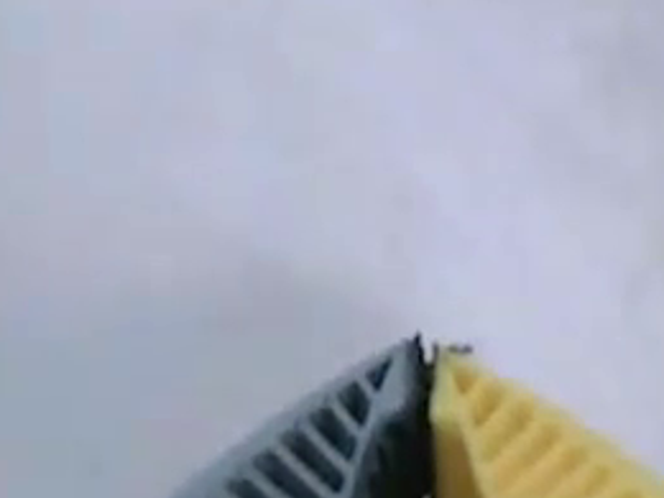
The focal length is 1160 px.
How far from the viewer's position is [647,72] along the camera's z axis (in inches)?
5.61

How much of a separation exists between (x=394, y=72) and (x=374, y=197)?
0.053 feet

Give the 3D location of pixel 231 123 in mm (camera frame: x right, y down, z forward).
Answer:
(-13, -16, 150)

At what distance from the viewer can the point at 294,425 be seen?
4.70 inches

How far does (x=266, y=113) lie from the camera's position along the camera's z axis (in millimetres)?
149

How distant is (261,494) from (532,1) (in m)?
0.071

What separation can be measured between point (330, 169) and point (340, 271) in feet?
0.043

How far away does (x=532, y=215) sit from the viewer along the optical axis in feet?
0.476

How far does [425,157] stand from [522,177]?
0.041 feet

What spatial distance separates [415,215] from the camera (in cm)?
14.7

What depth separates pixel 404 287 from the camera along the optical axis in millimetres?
147

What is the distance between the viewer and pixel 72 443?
6.05 inches

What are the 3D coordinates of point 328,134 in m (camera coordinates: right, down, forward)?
(-0.001, -0.015, 0.148)

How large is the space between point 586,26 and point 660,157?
19mm

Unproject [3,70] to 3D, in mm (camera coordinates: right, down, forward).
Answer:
(-42, -23, 154)

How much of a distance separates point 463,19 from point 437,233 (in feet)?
0.090

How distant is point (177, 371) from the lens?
0.496 ft

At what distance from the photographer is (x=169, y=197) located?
0.151 meters
